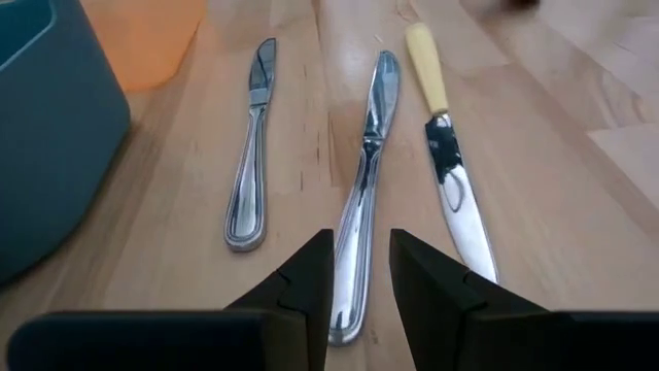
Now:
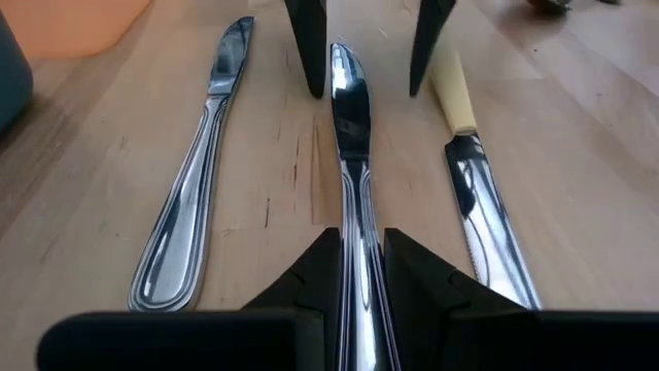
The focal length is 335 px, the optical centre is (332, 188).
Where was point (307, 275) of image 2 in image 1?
on the gripper
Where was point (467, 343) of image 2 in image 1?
on the gripper
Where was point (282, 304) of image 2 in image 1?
on the gripper
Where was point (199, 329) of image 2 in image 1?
on the gripper
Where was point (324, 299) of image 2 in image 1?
on the gripper
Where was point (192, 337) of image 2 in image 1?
on the gripper
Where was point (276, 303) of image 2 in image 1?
on the gripper
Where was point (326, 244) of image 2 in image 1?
on the gripper
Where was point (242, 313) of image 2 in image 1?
on the gripper
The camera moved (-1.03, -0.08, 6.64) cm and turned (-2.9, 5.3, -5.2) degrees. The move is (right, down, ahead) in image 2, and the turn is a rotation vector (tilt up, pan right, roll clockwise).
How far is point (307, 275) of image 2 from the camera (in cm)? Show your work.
Same point in image 1: it moves with the camera, so can't triangulate
Depth by eye ≈ 7.3 cm
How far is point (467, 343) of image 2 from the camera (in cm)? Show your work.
Same point in image 1: it moves with the camera, so can't triangulate
Depth by eye ≈ 5.1 cm
